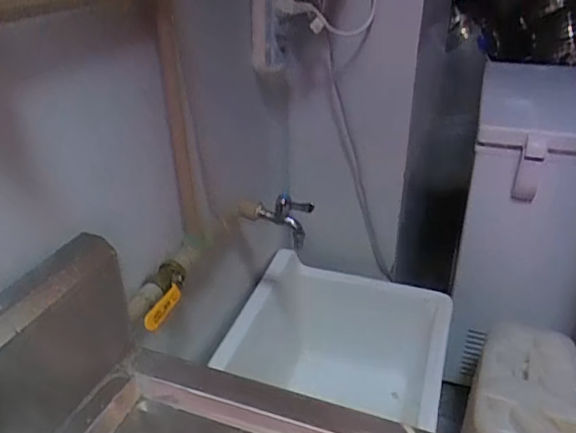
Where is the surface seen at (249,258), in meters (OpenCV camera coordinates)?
(-0.082, 0.089, 1.122)

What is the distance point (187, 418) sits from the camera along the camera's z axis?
1.835 ft

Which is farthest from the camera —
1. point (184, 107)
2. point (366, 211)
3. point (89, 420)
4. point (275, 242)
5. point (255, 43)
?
point (366, 211)

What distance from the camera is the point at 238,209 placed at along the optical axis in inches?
34.56

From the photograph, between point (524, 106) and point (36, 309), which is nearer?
point (36, 309)

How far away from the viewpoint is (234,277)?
1.10 meters

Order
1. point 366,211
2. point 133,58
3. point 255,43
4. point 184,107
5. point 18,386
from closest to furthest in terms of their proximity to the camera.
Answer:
point 18,386 → point 133,58 → point 184,107 → point 255,43 → point 366,211

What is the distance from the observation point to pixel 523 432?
1009 millimetres

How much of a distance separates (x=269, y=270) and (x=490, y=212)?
1.836ft

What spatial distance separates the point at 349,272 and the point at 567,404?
50.5 centimetres

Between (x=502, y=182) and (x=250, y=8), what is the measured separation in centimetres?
62.8

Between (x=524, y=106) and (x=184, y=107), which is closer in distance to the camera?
(x=184, y=107)

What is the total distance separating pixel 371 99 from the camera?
3.867ft

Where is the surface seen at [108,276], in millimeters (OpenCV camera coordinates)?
(-191, 63, 566)

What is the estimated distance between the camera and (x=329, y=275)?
1.25 metres

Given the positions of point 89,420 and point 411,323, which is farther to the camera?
point 411,323

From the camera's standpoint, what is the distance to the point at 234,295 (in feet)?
3.71

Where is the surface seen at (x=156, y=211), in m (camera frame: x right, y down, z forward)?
(-0.193, -0.007, 0.782)

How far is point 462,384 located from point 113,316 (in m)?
1.20

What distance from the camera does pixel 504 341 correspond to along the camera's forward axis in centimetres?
117.5

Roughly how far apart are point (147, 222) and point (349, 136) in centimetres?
79.5

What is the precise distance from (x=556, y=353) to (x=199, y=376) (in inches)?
34.26

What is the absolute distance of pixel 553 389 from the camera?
42.92 inches
